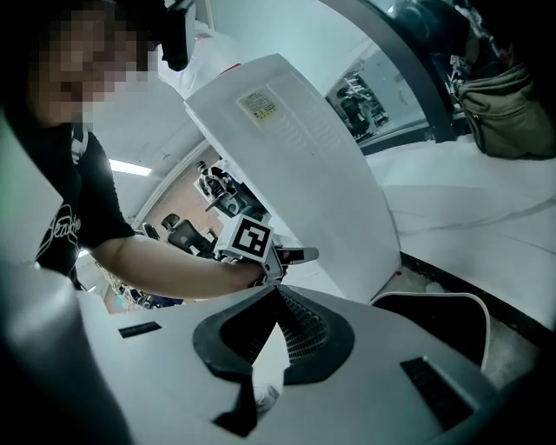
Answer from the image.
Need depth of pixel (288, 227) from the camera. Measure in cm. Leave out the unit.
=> 28
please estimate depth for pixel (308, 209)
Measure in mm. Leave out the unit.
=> 278
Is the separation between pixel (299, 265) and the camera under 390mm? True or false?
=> False.
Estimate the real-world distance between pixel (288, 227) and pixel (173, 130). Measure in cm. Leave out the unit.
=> 367
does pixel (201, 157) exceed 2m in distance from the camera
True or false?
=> True.
